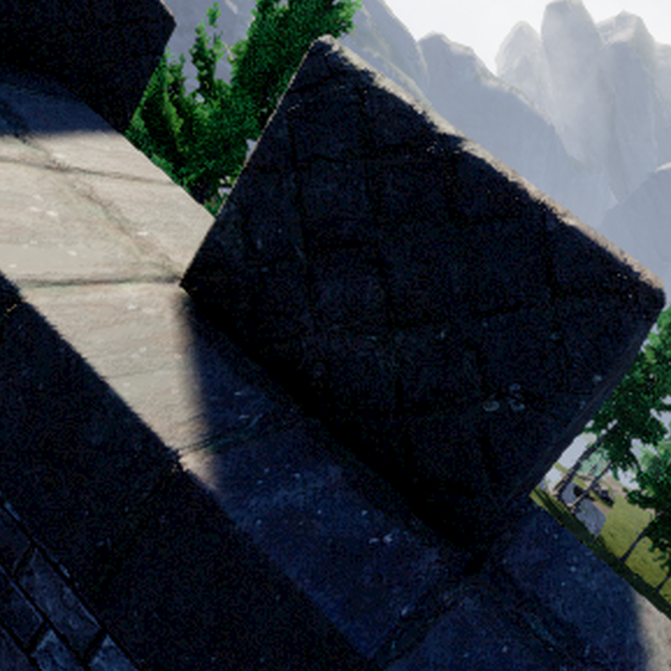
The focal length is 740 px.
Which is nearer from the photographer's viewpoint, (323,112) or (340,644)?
(340,644)

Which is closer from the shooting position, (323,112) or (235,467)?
(235,467)

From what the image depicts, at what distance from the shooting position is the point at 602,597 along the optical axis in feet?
7.96

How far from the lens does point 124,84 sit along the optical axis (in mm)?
4177

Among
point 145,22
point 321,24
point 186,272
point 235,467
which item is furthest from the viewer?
point 321,24

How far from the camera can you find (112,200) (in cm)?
300

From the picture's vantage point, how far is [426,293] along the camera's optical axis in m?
2.22

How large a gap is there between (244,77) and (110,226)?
764cm

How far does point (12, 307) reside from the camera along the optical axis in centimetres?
219

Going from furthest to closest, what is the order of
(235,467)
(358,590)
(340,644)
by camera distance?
1. (235,467)
2. (358,590)
3. (340,644)

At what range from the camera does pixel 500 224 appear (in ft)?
6.82

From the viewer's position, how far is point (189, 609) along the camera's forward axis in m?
1.95

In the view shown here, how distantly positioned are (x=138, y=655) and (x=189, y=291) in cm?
118

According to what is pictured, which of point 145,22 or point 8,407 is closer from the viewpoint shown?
point 8,407

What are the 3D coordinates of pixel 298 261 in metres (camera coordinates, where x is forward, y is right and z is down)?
(2.44, -0.10, -0.25)

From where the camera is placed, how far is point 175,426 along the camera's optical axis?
79.7 inches

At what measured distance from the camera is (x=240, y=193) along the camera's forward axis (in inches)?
99.9

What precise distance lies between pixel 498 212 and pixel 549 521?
1245 mm

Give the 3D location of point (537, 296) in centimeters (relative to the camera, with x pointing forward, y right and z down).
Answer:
(204, 58, -11)

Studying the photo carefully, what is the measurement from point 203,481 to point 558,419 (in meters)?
0.98

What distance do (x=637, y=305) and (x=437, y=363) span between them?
611 millimetres

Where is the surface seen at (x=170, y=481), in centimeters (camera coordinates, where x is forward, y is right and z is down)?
(195, -40, 36)

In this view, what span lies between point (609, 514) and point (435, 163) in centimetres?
4353
